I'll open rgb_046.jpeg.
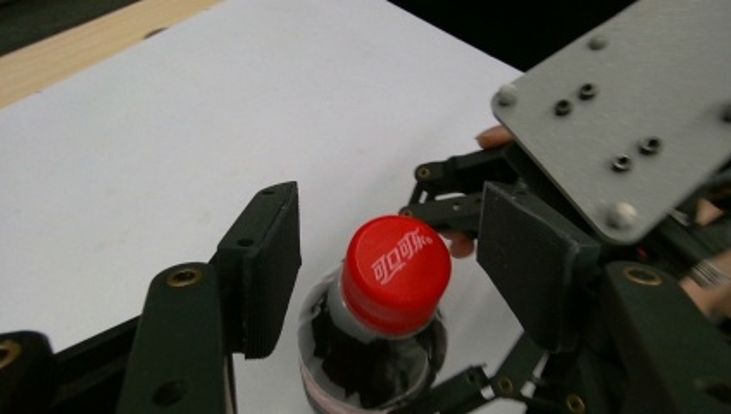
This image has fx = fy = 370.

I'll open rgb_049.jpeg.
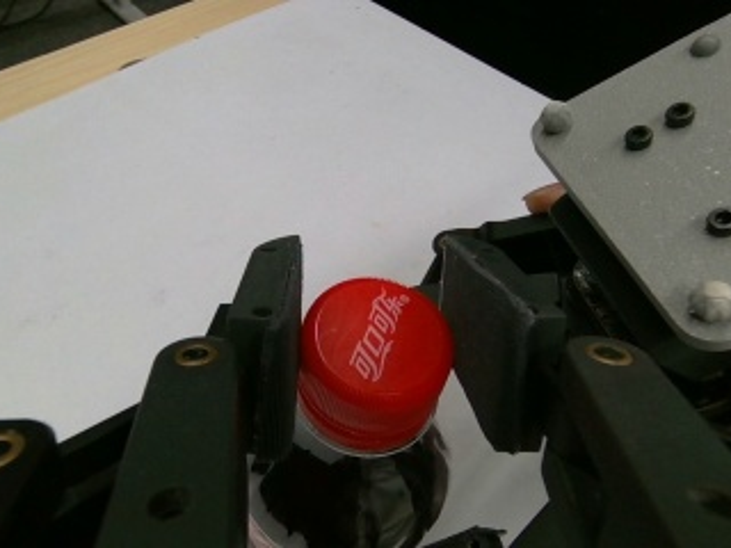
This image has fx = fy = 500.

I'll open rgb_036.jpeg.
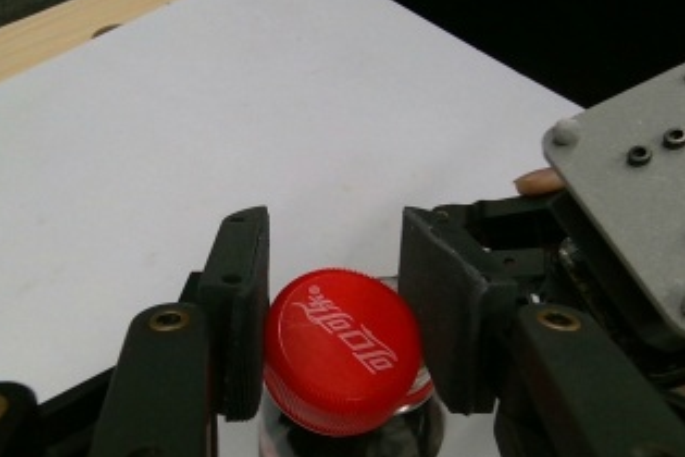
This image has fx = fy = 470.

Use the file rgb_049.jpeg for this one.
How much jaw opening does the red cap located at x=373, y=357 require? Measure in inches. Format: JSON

{"value_in": 1.0}

